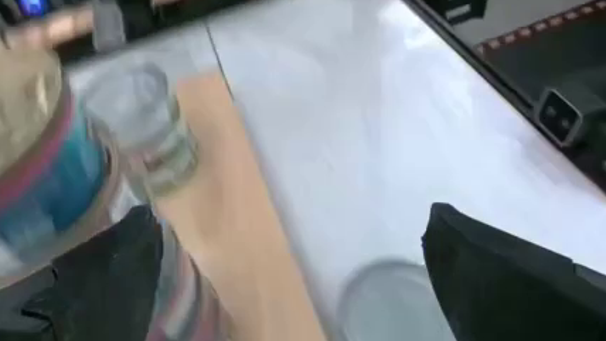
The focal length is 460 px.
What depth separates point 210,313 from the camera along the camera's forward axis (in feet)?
0.98

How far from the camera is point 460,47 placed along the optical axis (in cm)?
59.9

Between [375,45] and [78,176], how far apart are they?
0.53m

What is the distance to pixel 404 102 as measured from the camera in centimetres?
55.3

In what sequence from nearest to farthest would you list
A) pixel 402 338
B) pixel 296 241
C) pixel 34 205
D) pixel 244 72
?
pixel 34 205 < pixel 402 338 < pixel 296 241 < pixel 244 72

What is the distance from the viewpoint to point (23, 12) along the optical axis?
206.1 cm

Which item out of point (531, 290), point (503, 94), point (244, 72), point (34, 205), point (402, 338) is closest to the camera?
point (531, 290)

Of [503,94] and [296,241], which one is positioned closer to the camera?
[296,241]

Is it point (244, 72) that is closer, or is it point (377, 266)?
point (377, 266)

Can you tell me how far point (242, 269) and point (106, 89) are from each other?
0.20m

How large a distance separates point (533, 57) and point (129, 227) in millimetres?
629

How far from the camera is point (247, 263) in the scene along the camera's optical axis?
396mm

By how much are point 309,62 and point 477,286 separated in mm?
562

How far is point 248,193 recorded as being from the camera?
0.44 metres

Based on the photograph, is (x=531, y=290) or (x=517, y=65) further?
(x=517, y=65)

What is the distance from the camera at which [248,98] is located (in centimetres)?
59.6

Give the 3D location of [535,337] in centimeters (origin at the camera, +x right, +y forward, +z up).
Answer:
(3.5, 7.5, -2.5)

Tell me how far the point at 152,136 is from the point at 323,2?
43.5 cm

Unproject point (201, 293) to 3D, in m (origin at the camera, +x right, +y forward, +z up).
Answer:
(-0.063, 0.282, -0.076)

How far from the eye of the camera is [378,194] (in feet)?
1.57

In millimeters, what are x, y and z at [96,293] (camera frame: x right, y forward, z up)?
(-32, 68, -19)

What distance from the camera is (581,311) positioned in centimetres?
6.6

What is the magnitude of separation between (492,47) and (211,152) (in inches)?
15.66
